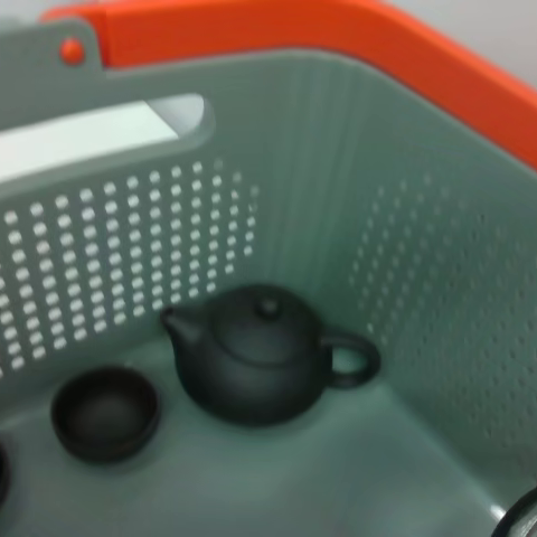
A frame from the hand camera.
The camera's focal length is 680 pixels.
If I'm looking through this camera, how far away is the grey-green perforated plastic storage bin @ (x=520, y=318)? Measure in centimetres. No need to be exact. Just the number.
29
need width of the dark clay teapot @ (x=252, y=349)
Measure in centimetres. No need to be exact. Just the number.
9
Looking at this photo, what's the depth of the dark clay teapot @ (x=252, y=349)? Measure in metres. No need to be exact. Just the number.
0.33
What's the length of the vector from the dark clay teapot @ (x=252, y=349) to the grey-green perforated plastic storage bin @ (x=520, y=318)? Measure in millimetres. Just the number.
126
